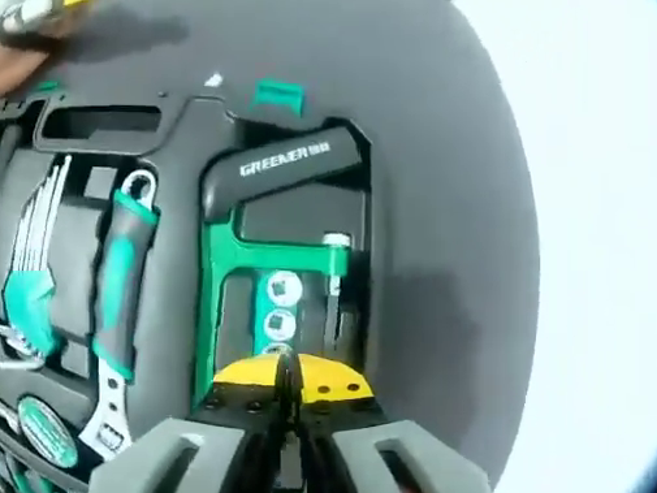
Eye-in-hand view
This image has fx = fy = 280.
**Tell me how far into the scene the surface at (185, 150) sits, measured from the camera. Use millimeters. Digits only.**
129

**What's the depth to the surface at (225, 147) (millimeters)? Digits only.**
136

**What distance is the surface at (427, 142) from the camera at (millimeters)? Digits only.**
214

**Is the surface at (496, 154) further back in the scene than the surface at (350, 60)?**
yep

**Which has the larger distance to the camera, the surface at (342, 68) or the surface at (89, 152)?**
surface at (342, 68)

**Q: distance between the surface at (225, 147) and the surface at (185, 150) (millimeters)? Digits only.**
23

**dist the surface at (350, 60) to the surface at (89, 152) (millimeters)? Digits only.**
227

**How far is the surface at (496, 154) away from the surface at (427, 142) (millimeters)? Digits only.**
106

